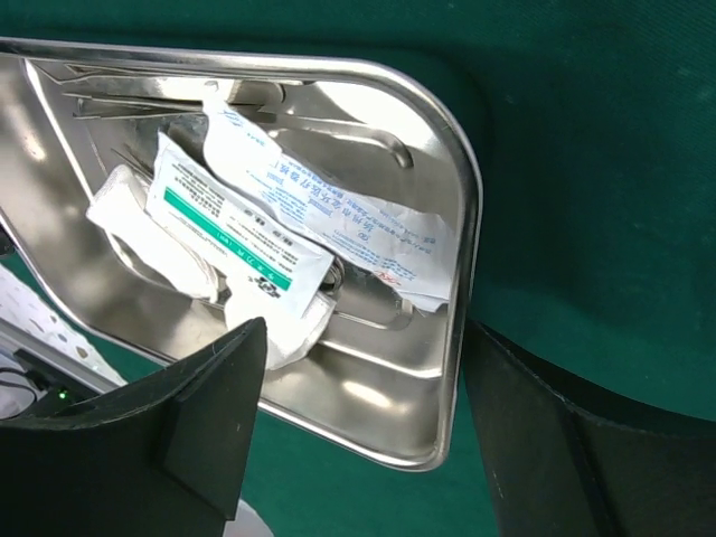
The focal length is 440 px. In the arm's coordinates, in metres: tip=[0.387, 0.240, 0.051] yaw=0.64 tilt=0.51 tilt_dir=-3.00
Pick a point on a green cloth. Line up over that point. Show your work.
Green cloth: at (583, 101)
Spot straight below the gripper: (407, 266)
Error right in the picture ≈ 0.048 m
Error up in the picture ≈ 0.071 m
Picture right, in the arm's axes = (cos(yaw), sin(yaw)) = (cos(0.64), sin(0.64)) = (0.802, 0.597)
Picture up, in the arm's axes = (-sin(yaw), cos(yaw)) = (-0.597, 0.802)
Move = error right · picture right + error up · picture up = 0.048 · (0.802, 0.597) + 0.071 · (-0.597, 0.802) = (-0.004, 0.086) m
Goal = tip + move = (0.387, 0.240) + (-0.004, 0.086) = (0.383, 0.326) m
Length of the move = √((-0.004)² + 0.086²) = 0.086 m
Lined up before moving (within 0.02 m)? 0.086 ≥ 0.02, so no
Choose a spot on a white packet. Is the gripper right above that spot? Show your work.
White packet: at (406, 245)
Spot straight below the gripper: (407, 266)
Error right in the picture ≈ 0.006 m
Error up in the picture ≈ 0.021 m
Picture right, in the arm's axes = (cos(yaw), sin(yaw)) = (cos(0.64), sin(0.64)) = (0.802, 0.597)
Picture up, in the arm's axes = (-sin(yaw), cos(yaw)) = (-0.597, 0.802)
Move = error right · picture right + error up · picture up = 0.006 · (0.802, 0.597) + 0.021 · (-0.597, 0.802) = (-0.008, 0.020) m
Goal = tip + move = (0.387, 0.240) + (-0.008, 0.020) = (0.379, 0.260) m
Length of the move = √((-0.008)² + 0.020²) = 0.022 m
Lined up (within 0.02 m)? 0.022 ≥ 0.02, so no
